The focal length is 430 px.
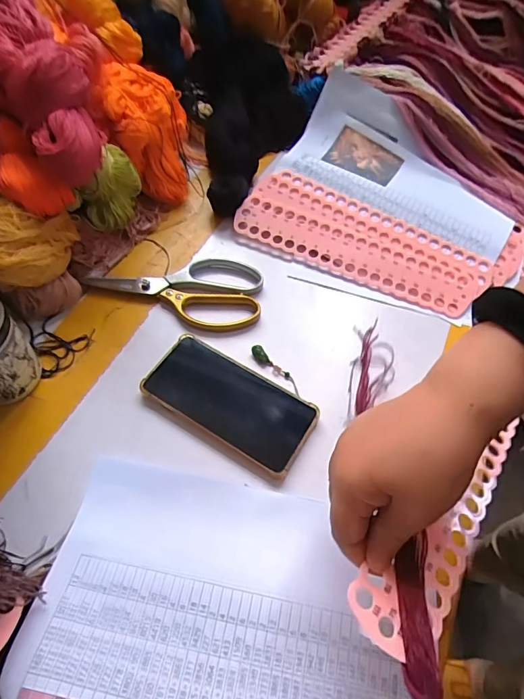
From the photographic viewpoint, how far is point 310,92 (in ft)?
2.170

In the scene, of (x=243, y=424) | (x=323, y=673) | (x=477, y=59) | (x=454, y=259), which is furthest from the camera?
(x=477, y=59)

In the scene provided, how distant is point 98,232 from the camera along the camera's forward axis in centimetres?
51.1

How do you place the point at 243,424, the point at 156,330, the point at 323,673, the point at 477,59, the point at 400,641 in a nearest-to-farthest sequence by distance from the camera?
the point at 400,641 < the point at 323,673 < the point at 243,424 < the point at 156,330 < the point at 477,59

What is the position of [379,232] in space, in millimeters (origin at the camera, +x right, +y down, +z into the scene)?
(147, -147, 538)

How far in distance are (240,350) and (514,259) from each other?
1.178ft

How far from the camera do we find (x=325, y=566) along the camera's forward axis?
0.345 meters

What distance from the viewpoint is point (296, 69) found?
2.357 ft

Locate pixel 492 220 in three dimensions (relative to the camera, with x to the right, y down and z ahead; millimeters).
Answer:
(295, -165, 548)

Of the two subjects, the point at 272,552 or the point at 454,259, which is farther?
the point at 454,259

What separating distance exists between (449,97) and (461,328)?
383 millimetres

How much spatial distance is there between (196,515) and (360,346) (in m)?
0.240

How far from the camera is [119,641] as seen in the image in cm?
31.0

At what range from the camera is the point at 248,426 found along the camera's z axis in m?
0.408

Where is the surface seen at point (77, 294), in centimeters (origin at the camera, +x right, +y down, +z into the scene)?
(-20.7, -6.2, 47.9)

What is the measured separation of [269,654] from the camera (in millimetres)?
313

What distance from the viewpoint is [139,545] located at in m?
0.348

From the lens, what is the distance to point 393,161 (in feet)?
1.938

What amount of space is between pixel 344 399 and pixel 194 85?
542 mm

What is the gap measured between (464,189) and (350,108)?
19.3 centimetres

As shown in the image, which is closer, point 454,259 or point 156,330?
point 156,330

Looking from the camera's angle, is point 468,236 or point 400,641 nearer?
point 400,641

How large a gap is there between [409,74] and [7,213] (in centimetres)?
59.4
